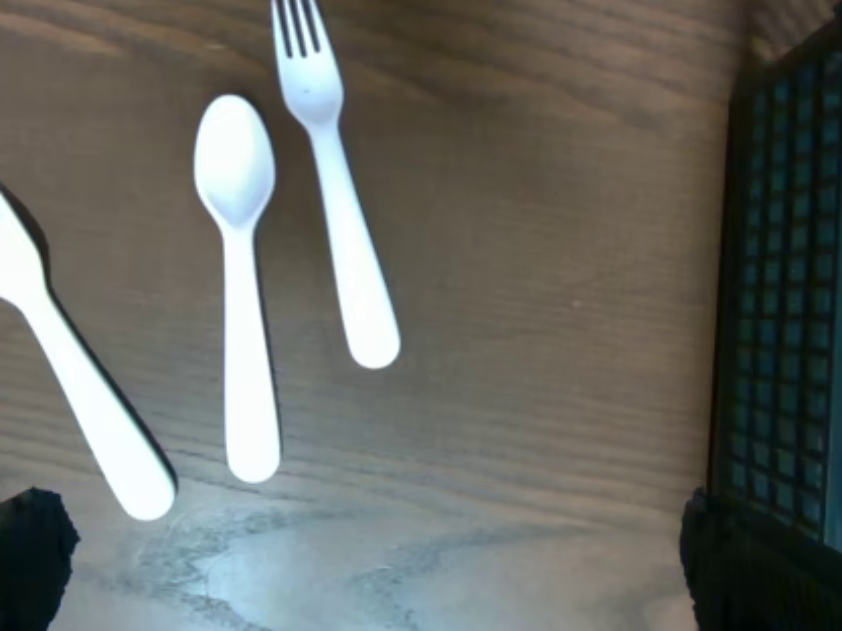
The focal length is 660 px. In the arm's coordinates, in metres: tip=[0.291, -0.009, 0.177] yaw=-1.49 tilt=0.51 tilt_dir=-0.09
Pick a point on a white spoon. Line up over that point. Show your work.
White spoon: pixel (231, 150)
Going straight down, the gripper lands at: (324, 395)
Error right in the picture ≈ -0.041 m
Error up in the picture ≈ 0.103 m
Picture right, in the arm's axes = (cos(yaw), sin(yaw)) = (cos(-1.49), sin(-1.49)) = (0.081, -0.997)
Picture up, in the arm's axes = (-sin(yaw), cos(yaw)) = (0.997, 0.081)
Move = error right * picture right + error up * picture up = -0.041 * (0.081, -0.997) + 0.103 * (0.997, 0.081) = (0.099, 0.049) m
New position = tip + move = (0.291, -0.009) + (0.099, 0.049) = (0.390, 0.040) m
Distance to move = sqrt(0.099^2 + 0.049^2) = 0.110 m
Lined up before moving (within 0.02 m)? 0.110 >= 0.02, so no
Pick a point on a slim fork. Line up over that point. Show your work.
Slim fork: pixel (304, 51)
Going straight down, the gripper lands at: (324, 395)
Error right in the picture ≈ -0.011 m
Error up in the picture ≈ 0.147 m
Picture right, in the arm's axes = (cos(yaw), sin(yaw)) = (cos(-1.49), sin(-1.49)) = (0.081, -0.997)
Picture up, in the arm's axes = (-sin(yaw), cos(yaw)) = (0.997, 0.081)
Move = error right * picture right + error up * picture up = -0.011 * (0.081, -0.997) + 0.147 * (0.997, 0.081) = (0.146, 0.023) m
New position = tip + move = (0.291, -0.009) + (0.146, 0.023) = (0.437, 0.014) m
Distance to move = sqrt(0.146^2 + 0.023^2) = 0.148 m
Lined up before moving (within 0.02 m)? 0.148 >= 0.02, so no
